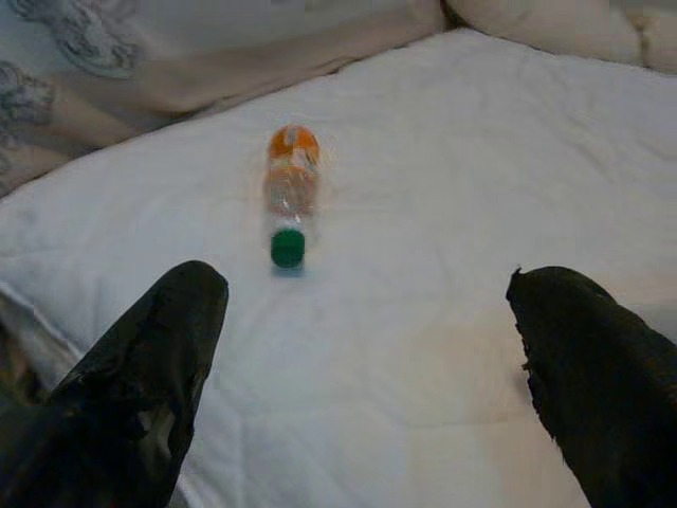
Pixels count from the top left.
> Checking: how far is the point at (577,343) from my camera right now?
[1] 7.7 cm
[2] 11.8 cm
1
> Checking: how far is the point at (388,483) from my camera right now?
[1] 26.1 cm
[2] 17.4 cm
1
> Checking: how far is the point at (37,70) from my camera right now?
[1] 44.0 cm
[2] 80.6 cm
1
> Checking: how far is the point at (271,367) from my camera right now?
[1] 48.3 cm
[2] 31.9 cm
2
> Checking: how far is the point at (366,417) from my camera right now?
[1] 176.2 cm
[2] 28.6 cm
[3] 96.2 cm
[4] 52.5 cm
2
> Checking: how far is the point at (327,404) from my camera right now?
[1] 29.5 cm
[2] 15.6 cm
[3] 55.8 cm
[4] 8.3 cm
1
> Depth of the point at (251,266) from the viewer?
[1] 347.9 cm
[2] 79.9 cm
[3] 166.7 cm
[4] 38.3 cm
4
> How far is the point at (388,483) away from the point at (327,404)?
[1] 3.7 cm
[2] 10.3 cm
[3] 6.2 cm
3
